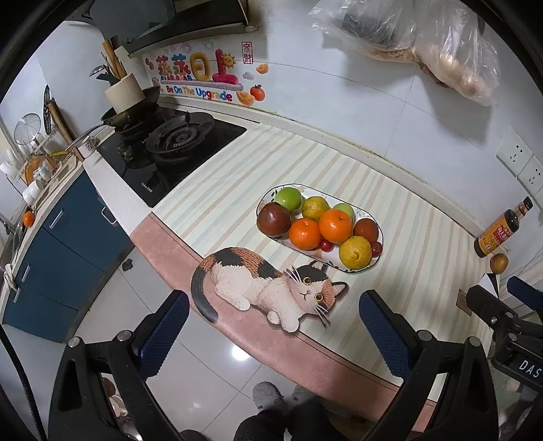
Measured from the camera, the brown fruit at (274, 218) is 14.5 inches away.
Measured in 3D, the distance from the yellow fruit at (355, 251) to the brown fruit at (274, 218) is 6.1 inches.
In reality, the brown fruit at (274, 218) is 2.4 inches wide.
